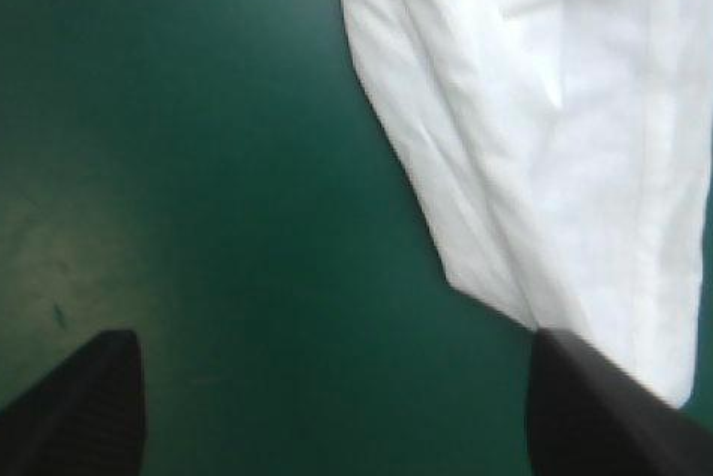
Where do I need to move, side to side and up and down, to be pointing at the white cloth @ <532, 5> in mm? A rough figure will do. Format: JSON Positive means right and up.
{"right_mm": 58, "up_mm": 44}
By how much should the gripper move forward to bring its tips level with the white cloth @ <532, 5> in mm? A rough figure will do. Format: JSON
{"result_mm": 125}
